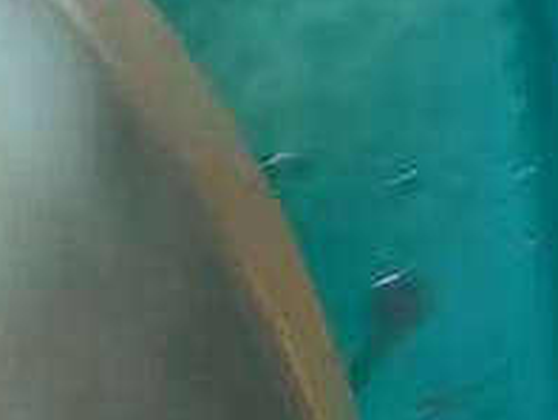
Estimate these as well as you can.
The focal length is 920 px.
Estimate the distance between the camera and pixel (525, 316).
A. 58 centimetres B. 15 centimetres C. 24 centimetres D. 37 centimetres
C.
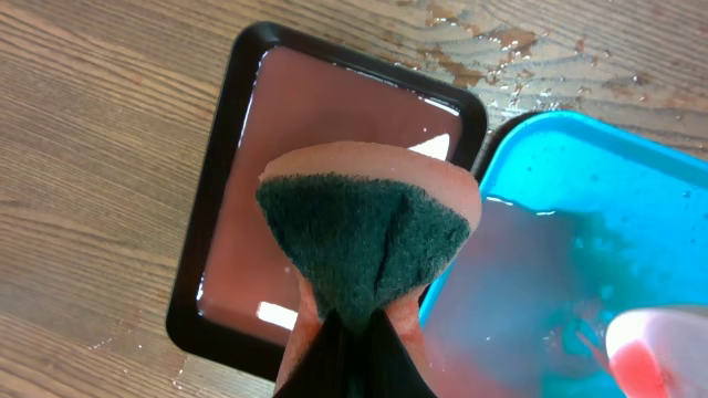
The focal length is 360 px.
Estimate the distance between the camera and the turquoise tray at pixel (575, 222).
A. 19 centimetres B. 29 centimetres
B.
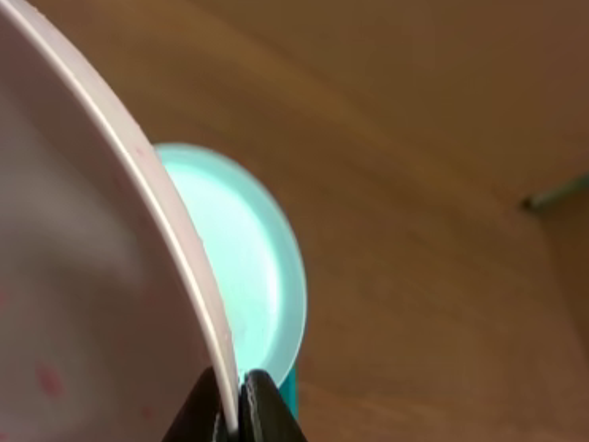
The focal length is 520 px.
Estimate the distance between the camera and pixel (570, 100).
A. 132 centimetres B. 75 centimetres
B.
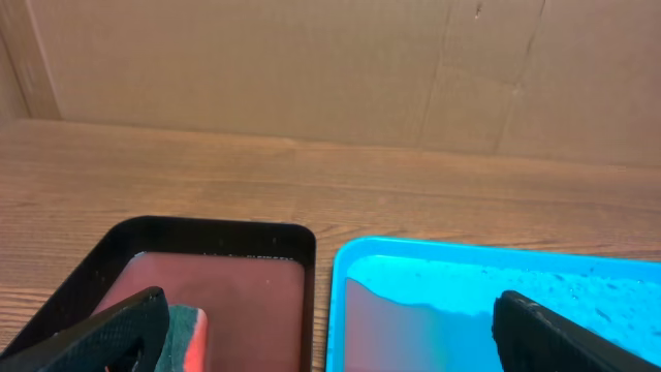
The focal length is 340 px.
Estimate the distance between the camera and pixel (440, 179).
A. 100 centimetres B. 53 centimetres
B.
